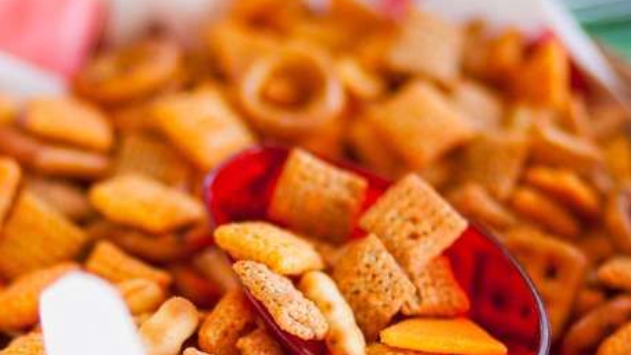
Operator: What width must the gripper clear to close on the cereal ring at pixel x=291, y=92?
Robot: 29 mm
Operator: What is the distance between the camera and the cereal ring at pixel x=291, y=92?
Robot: 540 mm
